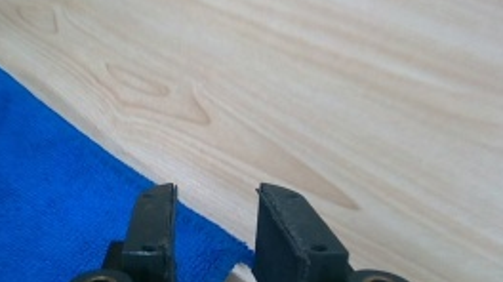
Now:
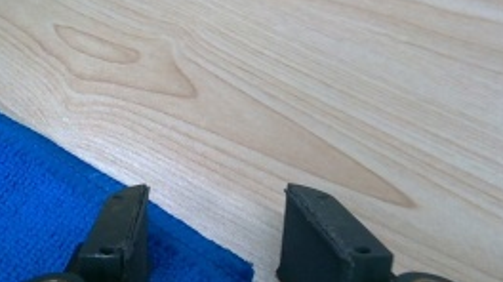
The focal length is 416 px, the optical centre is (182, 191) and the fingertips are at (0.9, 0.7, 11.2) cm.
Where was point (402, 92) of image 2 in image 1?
[357, 130]
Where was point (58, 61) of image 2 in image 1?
[108, 91]
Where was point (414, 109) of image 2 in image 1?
[364, 142]
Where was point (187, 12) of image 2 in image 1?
[205, 61]
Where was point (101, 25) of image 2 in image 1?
[141, 67]
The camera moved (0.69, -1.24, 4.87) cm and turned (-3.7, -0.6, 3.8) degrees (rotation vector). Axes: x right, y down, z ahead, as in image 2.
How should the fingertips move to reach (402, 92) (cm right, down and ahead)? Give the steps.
Same point in image 1: (357, 130)
Lens distortion: small
Corrected for the turn = (357, 130) rotated by (3.7, 0.6, -3.8) degrees = (359, 90)
Shift in x = 359 - 402 = -43 px
Pixels from centre = 359 - 182 = 177 px
Depth = (focal length · move right - pixels from centre · move ahead) / shift = (416 · 0.69 - 177 · 4.87) / (-43) = (287.04 - 861.99) / (-43) = -574.95 / (-43) = 13.4 cm
Right of the camera = (x - centre x) · depth / focal length = (402 - 182) · 13.4 / 416 = 7.1 cm
Down from the camera = (y - centre y) · depth / focal length = (92 - 191) · 13.4 / 416 = -3.2 cm
Offset = (right, down, depth) - fingertips = (7.1, -3.2, 13.4) - (0.9, 0.7, 11.2) = (6.2, -3.9, 2.2) cm
Between the fingers? no
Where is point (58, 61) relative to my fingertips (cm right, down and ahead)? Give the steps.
Same point in image 1: (108, 91)
Lens distortion: small
Corrected for the turn = (108, 91) rotated by (3.7, 0.6, -3.8) degrees = (104, 67)
Shift in x = 104 - 58 = 46 px
Pixels from centre = 104 - 182 = -78 px
Depth = (focal length · move right - pixels from centre · move ahead) / shift = (416 · 0.69 - (-78) · 4.87) / 46 = (287.04 - (-379.86)) / 46 = 666.9 / 46 = 14.5 cm
Right of the camera = (x - centre x) · depth / focal length = (58 - 182) · 14.5 / 416 = -4.3 cm
Down from the camera = (y - centre y) · depth / focal length = (61 - 191) · 14.5 / 416 = -4.5 cm
Offset = (right, down, depth) - fingertips = (-4.3, -4.5, 14.5) - (0.9, 0.7, 11.2) = (-5.2, -5.2, 3.3) cm
Between the fingers? no
